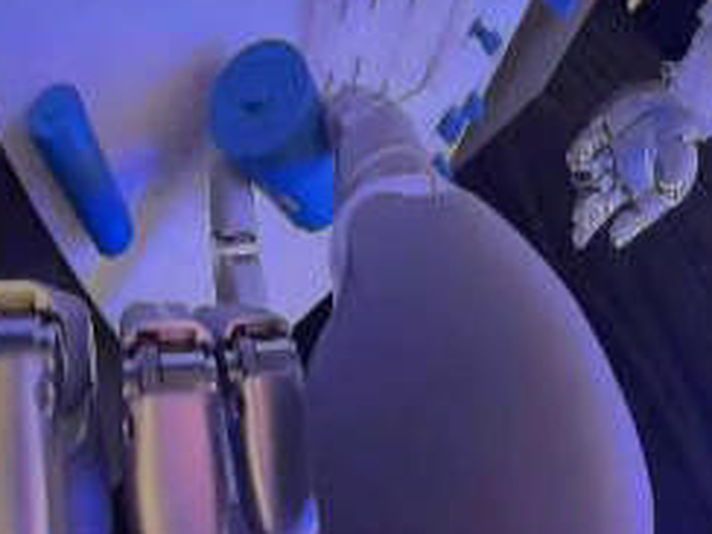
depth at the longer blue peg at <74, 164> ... 8 centimetres.
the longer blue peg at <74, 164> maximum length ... 4 centimetres.
